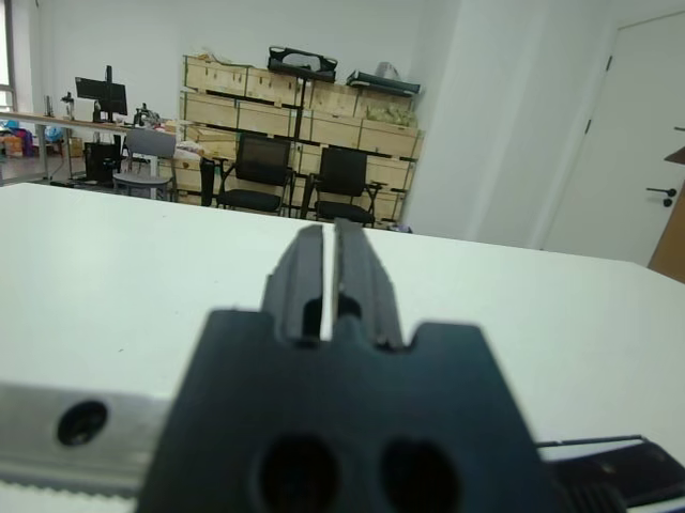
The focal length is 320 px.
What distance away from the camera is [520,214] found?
2.549m

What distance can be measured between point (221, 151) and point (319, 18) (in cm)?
151.3

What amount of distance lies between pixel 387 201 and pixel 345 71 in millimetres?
1297

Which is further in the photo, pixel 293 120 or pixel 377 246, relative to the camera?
pixel 293 120

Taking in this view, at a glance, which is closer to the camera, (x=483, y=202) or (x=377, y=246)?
(x=377, y=246)

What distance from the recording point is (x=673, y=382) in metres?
0.297

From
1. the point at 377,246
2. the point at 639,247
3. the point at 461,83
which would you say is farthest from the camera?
the point at 461,83

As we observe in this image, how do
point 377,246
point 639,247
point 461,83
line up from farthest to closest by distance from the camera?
point 461,83, point 639,247, point 377,246

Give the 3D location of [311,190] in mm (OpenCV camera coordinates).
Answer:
(-134, -616, 2857)

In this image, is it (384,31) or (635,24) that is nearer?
(635,24)

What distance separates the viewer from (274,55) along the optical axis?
271.0 cm

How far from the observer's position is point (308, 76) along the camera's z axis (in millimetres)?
2755

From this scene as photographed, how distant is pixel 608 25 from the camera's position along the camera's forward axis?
2042 millimetres

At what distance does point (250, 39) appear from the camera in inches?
114.24

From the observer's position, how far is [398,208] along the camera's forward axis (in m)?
3.032

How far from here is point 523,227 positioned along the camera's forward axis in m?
2.565

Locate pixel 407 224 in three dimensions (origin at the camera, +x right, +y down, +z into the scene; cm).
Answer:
(73.1, -30.6, 286.4)

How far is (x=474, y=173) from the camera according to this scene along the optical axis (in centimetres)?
259.3

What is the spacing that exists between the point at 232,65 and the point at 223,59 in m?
0.203

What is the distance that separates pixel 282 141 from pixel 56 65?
105.65 inches

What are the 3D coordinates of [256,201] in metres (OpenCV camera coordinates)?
(-0.558, -0.454, 2.498)

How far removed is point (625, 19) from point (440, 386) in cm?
311.0

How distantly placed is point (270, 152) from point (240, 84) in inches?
27.01
